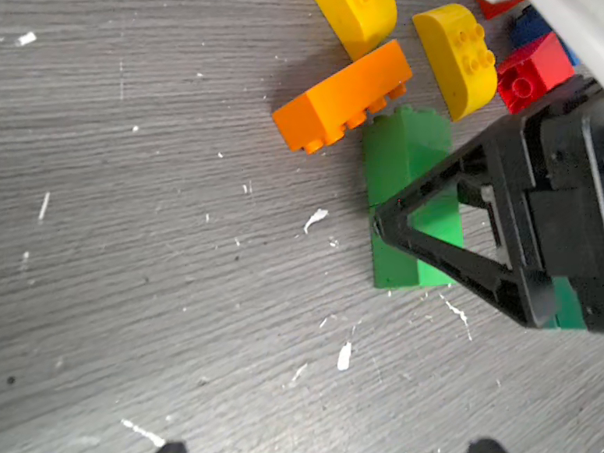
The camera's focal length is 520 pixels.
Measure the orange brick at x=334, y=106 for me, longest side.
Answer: 0.068m
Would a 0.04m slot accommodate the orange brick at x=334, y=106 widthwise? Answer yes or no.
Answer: yes
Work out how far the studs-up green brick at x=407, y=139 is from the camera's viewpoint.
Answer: 0.243m
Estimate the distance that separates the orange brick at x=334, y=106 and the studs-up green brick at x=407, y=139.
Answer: 0.039m
